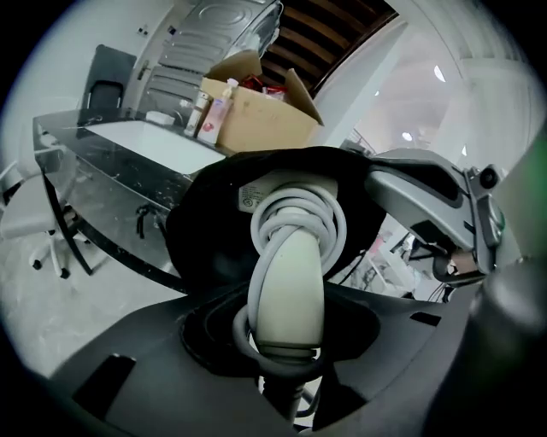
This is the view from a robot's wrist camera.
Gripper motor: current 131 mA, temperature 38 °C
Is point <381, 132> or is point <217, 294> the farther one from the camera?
Point <381, 132>
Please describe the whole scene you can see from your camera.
A pale handheld device with a grey cable coiled around it is right in front of me, between the dark grey parts of the gripper. Behind it is a dark glossy desk with an open cardboard box and some bottles on it. The room around it is bright, with white walls and a pale floor.
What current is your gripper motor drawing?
My gripper motor is drawing 131 mA.
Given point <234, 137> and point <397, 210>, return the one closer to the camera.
Point <397, 210>
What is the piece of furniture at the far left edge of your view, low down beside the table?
A white swivel chair
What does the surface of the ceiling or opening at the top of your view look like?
It is dark brown with a row of parallel slats or beams.
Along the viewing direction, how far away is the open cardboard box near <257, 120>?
44.0 centimeters
